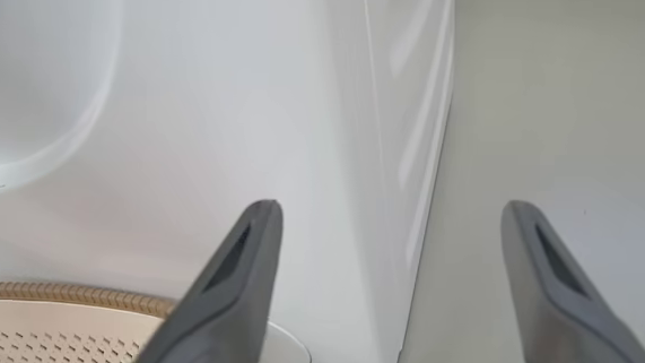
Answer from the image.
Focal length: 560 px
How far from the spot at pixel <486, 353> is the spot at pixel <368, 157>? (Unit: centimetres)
28.4
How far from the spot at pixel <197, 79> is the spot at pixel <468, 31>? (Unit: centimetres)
71.8
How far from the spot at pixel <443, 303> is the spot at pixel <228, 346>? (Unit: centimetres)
47.4
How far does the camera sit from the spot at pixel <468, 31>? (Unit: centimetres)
87.6
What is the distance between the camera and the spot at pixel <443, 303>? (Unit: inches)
20.8
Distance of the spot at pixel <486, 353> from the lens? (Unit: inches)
19.1
